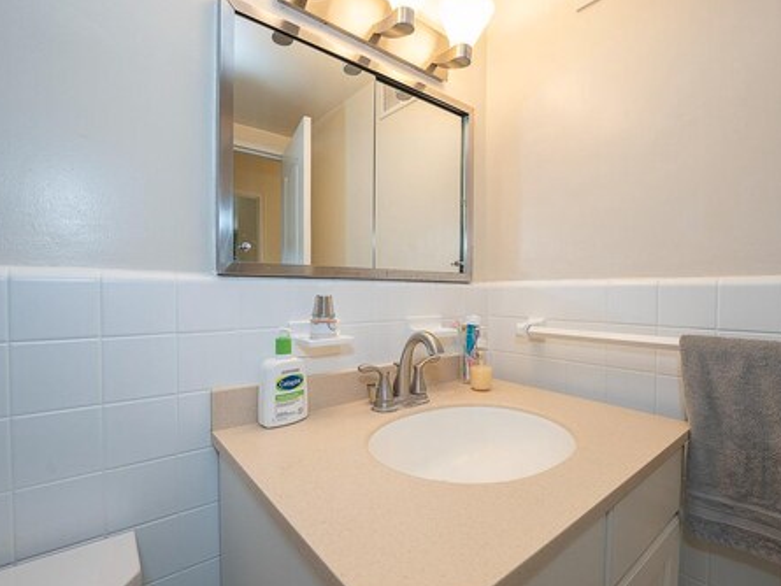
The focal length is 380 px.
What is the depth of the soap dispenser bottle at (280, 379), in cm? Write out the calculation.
Opposite edges: (283, 330), (283, 426)
Real span ≈ 20.1 cm
Span in the image = 426 − 330 = 96 px
Distance from the camera = focal length × real span ÷ span in the image = 380 × 20.1 ÷ 96 = 79.6 cm
